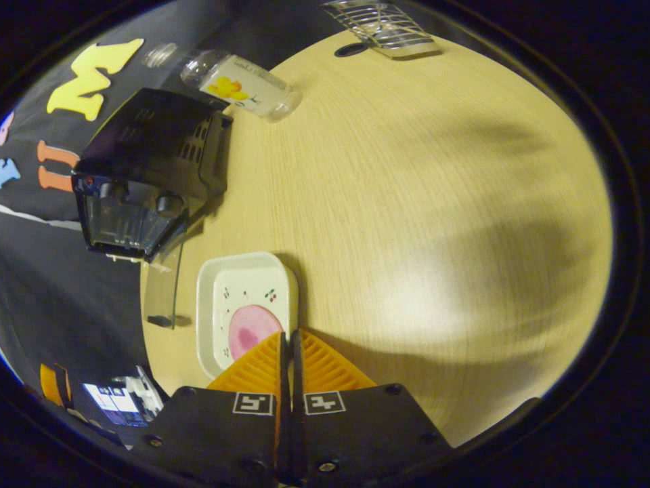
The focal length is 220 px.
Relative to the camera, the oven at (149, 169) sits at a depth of 155 millimeters.
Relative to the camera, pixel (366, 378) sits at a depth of 82 millimeters.
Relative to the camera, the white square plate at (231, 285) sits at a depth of 187 millimeters.
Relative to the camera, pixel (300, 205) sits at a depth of 162 millimeters.
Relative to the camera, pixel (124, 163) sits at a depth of 130 millimeters.
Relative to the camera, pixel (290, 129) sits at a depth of 188 millimeters.
